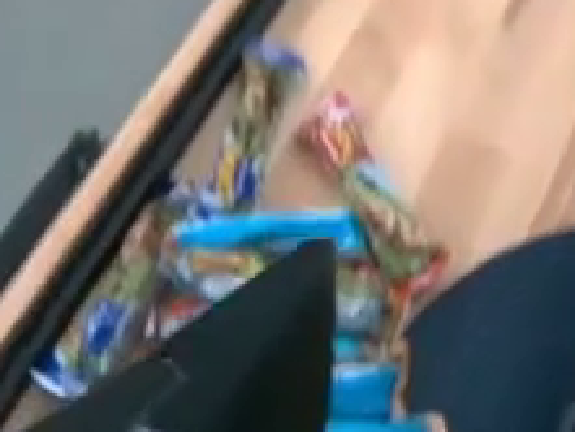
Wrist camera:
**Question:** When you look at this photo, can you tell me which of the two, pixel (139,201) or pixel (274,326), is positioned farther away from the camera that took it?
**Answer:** pixel (139,201)

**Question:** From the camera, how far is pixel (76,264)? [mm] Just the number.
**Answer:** 486

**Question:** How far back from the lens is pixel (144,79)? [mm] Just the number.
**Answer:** 1534

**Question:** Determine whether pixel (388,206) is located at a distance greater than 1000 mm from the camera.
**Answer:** No.

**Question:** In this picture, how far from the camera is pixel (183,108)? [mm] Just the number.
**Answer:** 529

